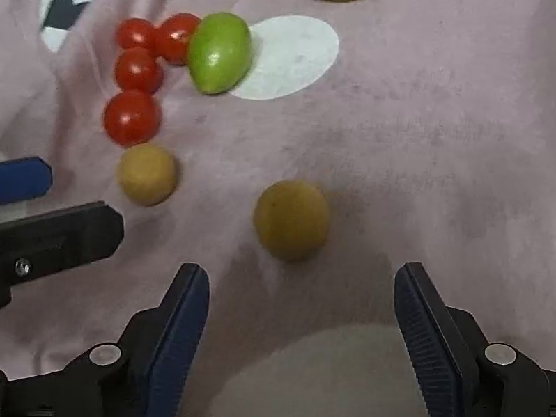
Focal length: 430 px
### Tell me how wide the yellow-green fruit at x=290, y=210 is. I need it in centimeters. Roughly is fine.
Approximately 3 cm.

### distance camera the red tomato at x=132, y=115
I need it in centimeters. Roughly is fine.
Approximately 19 cm.

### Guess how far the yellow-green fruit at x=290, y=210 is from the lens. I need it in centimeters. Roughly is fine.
Approximately 14 cm.

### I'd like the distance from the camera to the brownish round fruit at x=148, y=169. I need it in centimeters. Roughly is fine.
Approximately 17 cm.

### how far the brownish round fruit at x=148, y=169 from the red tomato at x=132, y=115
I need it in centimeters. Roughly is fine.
Approximately 4 cm.

